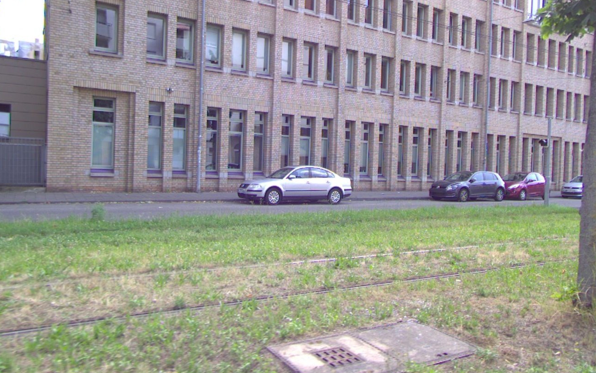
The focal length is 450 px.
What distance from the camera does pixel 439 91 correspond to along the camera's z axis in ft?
88.3

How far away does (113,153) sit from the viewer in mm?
17909

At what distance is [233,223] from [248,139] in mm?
11415

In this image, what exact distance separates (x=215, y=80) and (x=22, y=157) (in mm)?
8088

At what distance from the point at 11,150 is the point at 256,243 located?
42.5 ft

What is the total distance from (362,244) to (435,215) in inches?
226

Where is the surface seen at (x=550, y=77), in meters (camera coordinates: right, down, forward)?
(18.04, -7.46, 32.54)

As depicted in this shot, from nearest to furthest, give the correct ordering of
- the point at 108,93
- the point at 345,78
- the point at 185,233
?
the point at 185,233 < the point at 108,93 < the point at 345,78

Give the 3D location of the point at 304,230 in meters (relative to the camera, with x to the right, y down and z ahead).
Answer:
(0.14, 0.85, 9.15)

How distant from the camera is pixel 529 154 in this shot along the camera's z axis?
107ft

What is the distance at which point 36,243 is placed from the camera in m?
7.07

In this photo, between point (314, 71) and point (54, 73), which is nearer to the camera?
point (54, 73)

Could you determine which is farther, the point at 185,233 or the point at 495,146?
the point at 495,146

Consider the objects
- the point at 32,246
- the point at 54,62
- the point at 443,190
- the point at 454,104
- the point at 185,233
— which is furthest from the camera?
the point at 454,104

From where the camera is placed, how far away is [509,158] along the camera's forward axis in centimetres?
3108

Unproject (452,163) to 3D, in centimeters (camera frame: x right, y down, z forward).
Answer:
(949, -133, 2802)

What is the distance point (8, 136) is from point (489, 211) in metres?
18.7

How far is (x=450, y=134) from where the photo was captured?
91.4 feet

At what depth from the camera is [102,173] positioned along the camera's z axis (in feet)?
58.3

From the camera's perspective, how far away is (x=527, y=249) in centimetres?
813

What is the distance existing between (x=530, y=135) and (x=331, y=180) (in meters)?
21.5

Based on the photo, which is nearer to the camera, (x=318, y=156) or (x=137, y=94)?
(x=137, y=94)

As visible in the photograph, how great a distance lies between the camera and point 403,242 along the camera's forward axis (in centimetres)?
837
